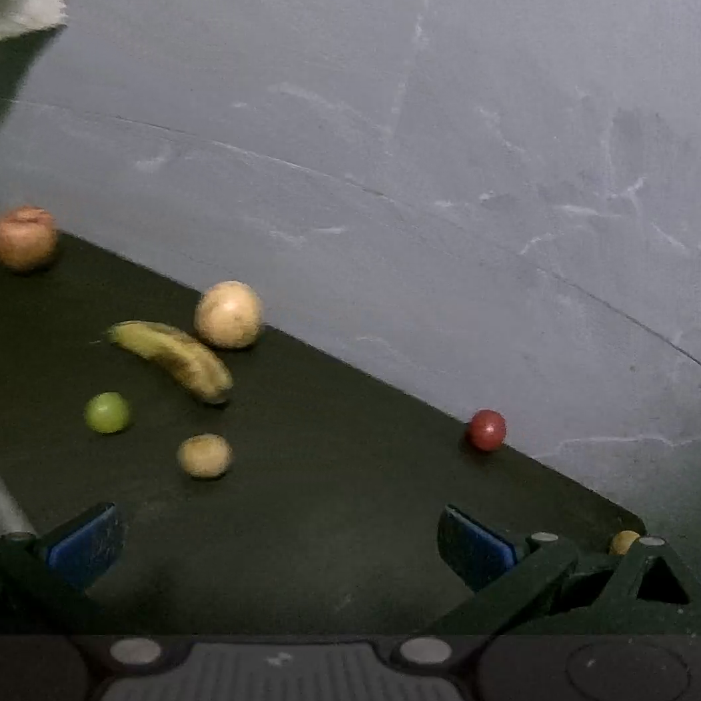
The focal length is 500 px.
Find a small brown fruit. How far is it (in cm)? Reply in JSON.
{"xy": [204, 456], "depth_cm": 28.5}
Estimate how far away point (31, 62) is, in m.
0.390
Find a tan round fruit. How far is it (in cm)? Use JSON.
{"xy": [228, 314], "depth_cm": 36.8}
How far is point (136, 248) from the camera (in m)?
0.464
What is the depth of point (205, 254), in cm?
42.9
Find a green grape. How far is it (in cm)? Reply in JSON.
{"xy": [106, 411], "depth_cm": 29.9}
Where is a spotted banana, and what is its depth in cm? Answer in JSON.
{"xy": [176, 360], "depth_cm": 34.0}
